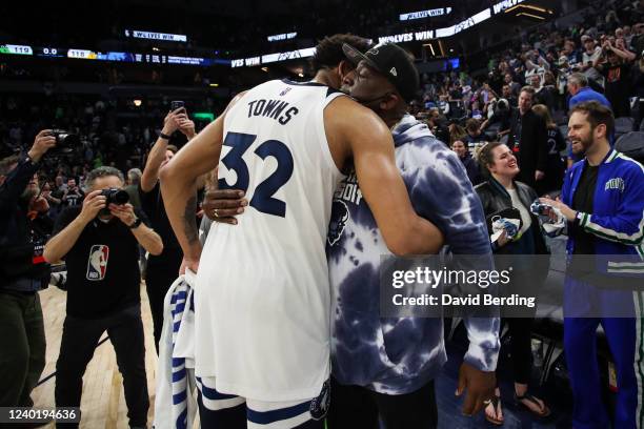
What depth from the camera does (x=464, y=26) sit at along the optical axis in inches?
855

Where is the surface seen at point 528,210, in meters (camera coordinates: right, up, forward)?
(1.38, 0.02, 3.02)

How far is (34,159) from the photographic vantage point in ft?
9.22

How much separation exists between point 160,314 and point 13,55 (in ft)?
84.3

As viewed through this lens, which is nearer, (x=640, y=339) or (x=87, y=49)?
(x=640, y=339)

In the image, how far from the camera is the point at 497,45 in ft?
67.9

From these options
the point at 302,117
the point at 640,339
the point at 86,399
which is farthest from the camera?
the point at 86,399

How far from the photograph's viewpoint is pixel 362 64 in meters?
1.40

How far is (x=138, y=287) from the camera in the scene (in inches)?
114

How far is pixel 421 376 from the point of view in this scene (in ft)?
4.46

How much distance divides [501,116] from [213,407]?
252 inches

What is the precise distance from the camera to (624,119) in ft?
18.9

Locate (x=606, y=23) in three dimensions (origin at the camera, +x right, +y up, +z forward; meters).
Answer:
(7.12, 4.78, 11.29)

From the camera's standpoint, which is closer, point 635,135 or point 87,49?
point 635,135

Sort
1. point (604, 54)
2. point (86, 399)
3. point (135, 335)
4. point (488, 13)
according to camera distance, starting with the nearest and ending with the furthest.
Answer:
point (135, 335) → point (86, 399) → point (604, 54) → point (488, 13)

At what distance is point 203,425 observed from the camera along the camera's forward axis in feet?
4.68

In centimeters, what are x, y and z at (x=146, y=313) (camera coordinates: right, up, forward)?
(-228, -129, 587)

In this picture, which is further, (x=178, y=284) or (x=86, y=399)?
(x=86, y=399)

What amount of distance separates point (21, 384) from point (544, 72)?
9.04m

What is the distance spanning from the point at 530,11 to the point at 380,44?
853 inches

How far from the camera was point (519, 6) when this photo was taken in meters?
18.6

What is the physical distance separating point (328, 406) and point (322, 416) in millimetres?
107

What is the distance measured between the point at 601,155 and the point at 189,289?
92.5 inches
